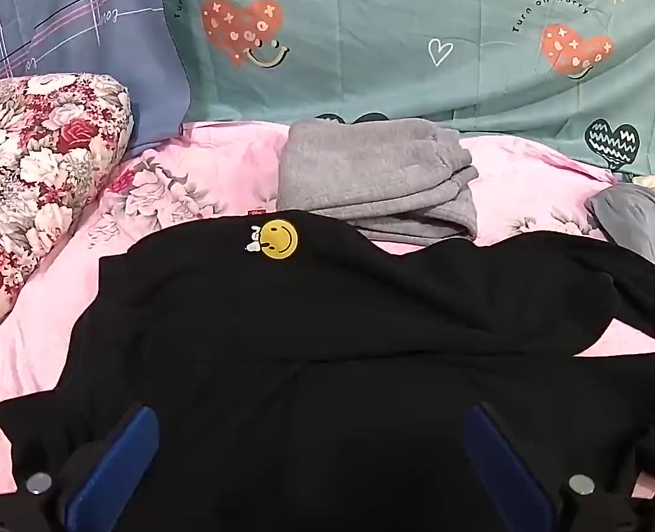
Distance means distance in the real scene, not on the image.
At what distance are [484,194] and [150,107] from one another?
22.57 inches

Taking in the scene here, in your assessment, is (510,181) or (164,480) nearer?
(164,480)

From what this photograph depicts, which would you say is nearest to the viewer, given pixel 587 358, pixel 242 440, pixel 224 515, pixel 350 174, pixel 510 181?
pixel 224 515

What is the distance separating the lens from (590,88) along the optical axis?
0.529 meters

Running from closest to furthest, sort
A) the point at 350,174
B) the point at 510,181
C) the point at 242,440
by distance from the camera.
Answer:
the point at 242,440
the point at 350,174
the point at 510,181

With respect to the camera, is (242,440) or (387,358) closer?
(242,440)

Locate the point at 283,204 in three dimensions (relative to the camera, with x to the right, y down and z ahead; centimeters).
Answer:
(-4.8, -6.8, 41.0)

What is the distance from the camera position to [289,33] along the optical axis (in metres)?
0.549

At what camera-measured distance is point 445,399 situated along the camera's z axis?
0.280 metres

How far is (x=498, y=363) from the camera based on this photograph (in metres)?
0.305

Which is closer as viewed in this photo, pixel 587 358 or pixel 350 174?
pixel 587 358

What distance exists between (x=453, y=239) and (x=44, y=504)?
424 millimetres

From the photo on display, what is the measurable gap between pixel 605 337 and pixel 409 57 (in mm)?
514

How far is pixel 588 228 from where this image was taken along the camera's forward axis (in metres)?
0.485

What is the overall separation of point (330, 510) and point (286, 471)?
0.141 feet

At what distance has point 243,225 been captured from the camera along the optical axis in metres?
0.398

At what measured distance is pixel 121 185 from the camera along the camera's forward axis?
0.534 m

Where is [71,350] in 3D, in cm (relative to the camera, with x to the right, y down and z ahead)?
(-25.0, 7.8, 30.1)

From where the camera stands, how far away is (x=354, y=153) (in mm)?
455

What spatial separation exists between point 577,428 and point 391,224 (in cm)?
29.3

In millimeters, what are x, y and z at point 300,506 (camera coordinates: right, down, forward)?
(-16, 158, 211)

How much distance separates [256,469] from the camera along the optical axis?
231 mm

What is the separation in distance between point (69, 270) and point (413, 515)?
18.16 inches
